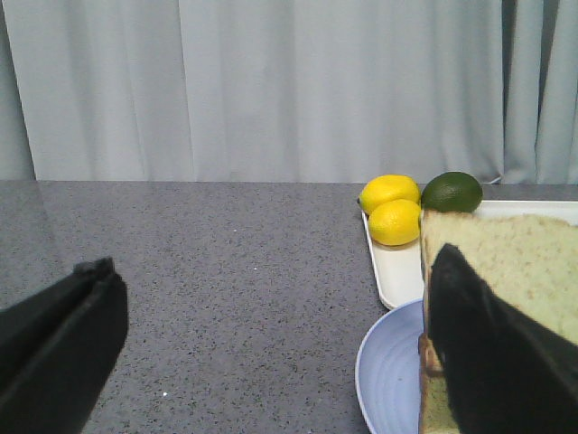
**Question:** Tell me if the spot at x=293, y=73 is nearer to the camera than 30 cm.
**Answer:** No

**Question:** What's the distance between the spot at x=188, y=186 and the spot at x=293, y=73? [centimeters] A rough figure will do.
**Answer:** 26 cm

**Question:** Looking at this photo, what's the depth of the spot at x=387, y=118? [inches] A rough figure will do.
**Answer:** 29 in

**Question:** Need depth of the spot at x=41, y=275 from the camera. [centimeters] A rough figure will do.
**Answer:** 52 cm

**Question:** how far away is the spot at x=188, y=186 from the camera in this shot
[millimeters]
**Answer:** 768 mm

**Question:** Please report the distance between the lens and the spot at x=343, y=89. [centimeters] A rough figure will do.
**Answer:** 71 cm

